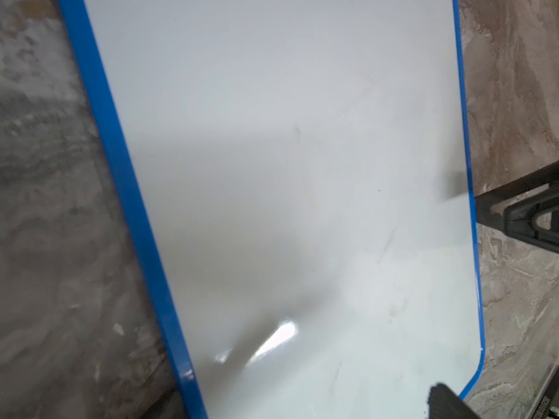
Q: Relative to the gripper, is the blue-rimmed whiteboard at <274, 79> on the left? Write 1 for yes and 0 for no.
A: 1
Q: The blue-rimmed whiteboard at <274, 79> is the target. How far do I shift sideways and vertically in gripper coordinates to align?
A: left 1.2 centimetres; up 8.6 centimetres
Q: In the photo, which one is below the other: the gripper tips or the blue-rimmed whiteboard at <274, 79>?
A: the gripper tips
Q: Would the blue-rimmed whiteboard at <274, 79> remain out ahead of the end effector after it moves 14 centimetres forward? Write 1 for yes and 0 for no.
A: 0
